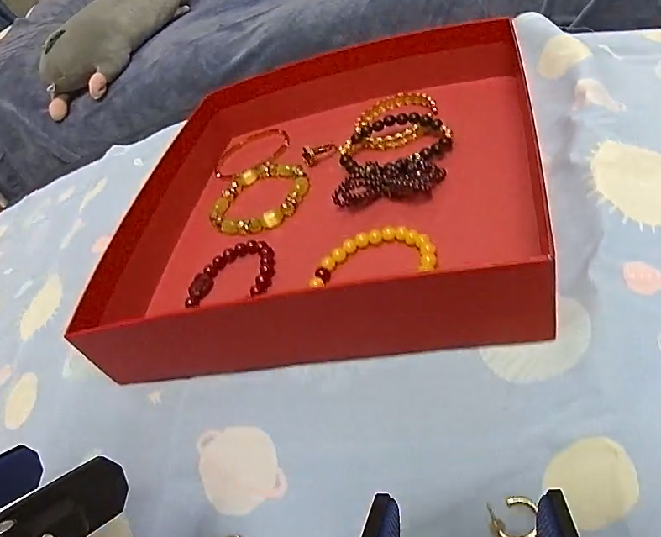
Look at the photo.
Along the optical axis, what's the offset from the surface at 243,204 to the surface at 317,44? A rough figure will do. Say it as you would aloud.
Fifty centimetres
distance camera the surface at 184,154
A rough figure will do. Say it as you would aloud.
Thirty-seven centimetres
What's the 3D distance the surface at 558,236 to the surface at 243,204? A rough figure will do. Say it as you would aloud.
Twenty-one centimetres
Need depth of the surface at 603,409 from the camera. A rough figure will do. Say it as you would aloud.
Seventeen centimetres
